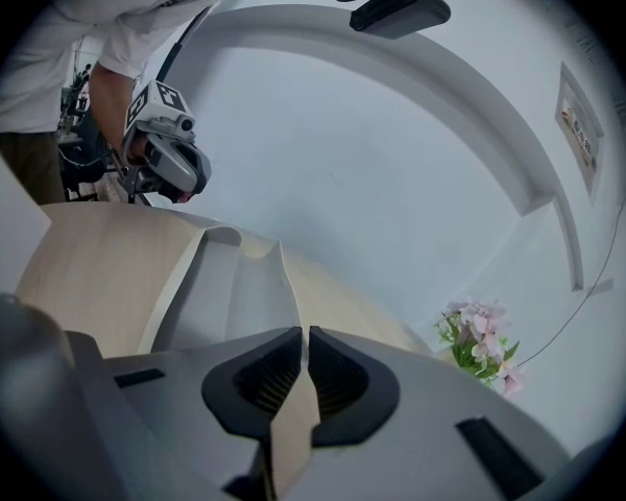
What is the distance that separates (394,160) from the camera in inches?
18.22

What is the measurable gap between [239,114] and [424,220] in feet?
2.85

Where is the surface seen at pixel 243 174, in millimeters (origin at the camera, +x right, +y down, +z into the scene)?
(-296, -324, 601)

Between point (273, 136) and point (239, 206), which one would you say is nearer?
point (273, 136)

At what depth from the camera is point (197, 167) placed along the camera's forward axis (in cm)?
18.5

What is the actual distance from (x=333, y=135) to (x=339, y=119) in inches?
2.51

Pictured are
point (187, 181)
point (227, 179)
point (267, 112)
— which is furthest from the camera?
point (227, 179)

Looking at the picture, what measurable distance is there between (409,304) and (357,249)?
0.35 meters

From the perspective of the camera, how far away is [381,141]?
0.45m

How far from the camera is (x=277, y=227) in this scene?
2.098ft

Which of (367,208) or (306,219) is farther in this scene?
(306,219)

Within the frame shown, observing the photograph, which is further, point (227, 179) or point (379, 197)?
point (227, 179)

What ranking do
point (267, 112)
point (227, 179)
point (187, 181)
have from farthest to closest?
point (227, 179)
point (267, 112)
point (187, 181)

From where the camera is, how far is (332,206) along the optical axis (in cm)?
56.3

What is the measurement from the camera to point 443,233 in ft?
1.62

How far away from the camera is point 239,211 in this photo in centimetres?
66.0

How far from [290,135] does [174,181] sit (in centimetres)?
49.6

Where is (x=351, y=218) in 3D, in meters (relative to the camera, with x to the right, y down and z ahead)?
(0.140, -0.116, 0.562)

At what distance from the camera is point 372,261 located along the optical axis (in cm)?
59.2

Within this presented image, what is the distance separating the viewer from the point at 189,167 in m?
0.17

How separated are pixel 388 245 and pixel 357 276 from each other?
17.3 cm

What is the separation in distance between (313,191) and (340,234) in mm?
189

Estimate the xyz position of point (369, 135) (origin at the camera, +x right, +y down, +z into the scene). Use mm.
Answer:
(197, -396, 454)
